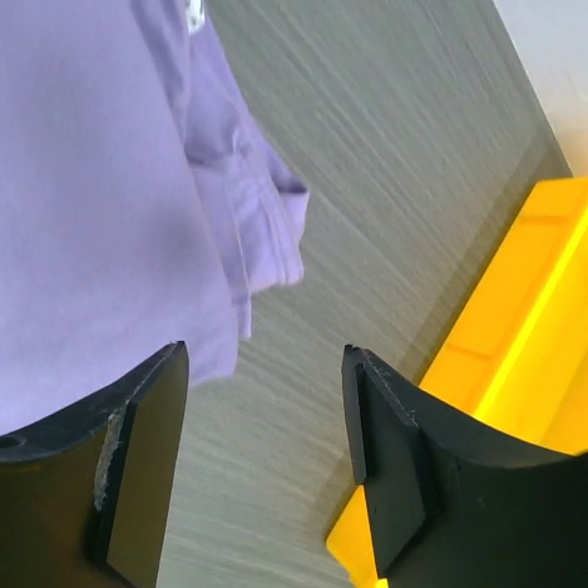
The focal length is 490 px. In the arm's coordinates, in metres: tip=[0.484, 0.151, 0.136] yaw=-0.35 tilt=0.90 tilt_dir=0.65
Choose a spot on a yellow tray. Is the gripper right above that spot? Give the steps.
Yellow tray: pixel (548, 356)
Spot straight below the gripper: (139, 304)
Gap right in the picture: about 0.405 m
Gap up in the picture: about -0.088 m
Picture right, in the arm's axes = (cos(yaw), sin(yaw)) = (cos(-0.35), sin(-0.35)) = (0.939, -0.343)
Picture up, in the arm's axes = (-sin(yaw), cos(yaw)) = (0.343, 0.939)
Move = gap right * picture right + gap up * picture up = 0.405 * (0.939, -0.343) + (-0.088) * (0.343, 0.939) = (0.350, -0.222) m
Goal = tip + move = (0.484, 0.151) + (0.350, -0.222) = (0.834, -0.071) m
Distance to move = sqrt(0.350^2 + (-0.222)^2) = 0.414 m
Lined up (within 0.02 m)? 0.414 >= 0.02, so no
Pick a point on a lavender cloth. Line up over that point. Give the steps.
Lavender cloth: pixel (87, 203)
Spot straight below the gripper: (139, 304)
Gap right in the picture: about -0.028 m
Gap up in the picture: about 0.048 m
Picture right, in the arm's axes = (cos(yaw), sin(yaw)) = (cos(-0.35), sin(-0.35)) = (0.939, -0.343)
Picture up, in the arm's axes = (-sin(yaw), cos(yaw)) = (0.343, 0.939)
Move = gap right * picture right + gap up * picture up = -0.028 * (0.939, -0.343) + 0.048 * (0.343, 0.939) = (-0.010, 0.055) m
Goal = tip + move = (0.484, 0.151) + (-0.010, 0.055) = (0.474, 0.206) m
Distance to move = sqrt((-0.010)^2 + 0.055^2) = 0.056 m
Lined up to begin with (within 0.02 m)? 0.056 >= 0.02, so no
